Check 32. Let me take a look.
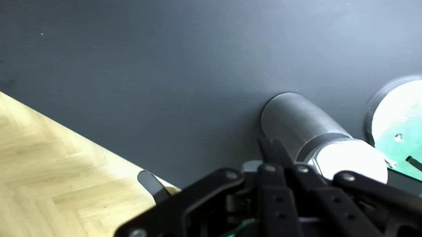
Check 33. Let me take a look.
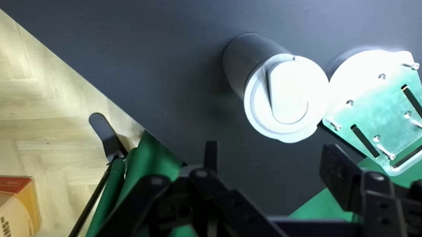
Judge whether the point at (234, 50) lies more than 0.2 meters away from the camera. Yes
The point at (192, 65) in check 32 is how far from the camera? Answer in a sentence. It's roughly 0.482 meters from the lens.
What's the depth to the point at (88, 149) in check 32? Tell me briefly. About 1.336 meters.
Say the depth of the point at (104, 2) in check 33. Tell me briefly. Approximately 0.461 meters.
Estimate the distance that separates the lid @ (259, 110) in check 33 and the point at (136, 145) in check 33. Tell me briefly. Estimated: 1.186 meters.
